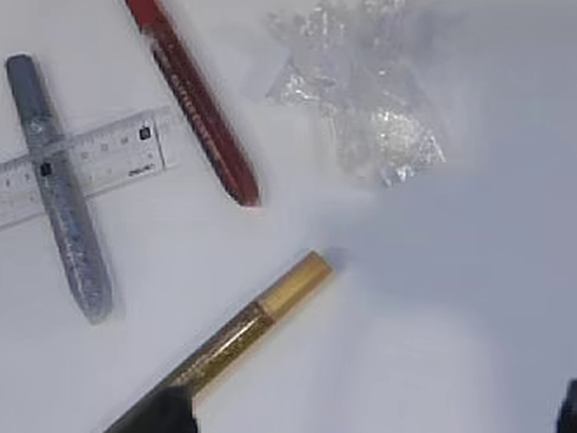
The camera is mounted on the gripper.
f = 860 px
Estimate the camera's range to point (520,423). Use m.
0.34 m

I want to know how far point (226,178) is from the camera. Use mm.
376 mm

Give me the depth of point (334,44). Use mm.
389 mm

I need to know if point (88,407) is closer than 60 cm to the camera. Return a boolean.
True

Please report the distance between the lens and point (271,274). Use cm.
38 cm

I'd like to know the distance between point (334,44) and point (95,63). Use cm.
11 cm

